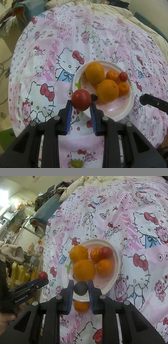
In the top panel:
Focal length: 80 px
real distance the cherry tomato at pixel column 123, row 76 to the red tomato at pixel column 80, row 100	18.3 centimeters
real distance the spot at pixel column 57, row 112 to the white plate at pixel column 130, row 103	21.3 centimeters
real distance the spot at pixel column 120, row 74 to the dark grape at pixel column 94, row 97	11.3 centimeters
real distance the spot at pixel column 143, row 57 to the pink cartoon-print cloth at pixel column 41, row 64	47.9 centimeters
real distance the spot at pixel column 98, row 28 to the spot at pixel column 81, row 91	42.6 centimeters
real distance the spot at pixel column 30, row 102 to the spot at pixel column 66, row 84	10.9 centimeters
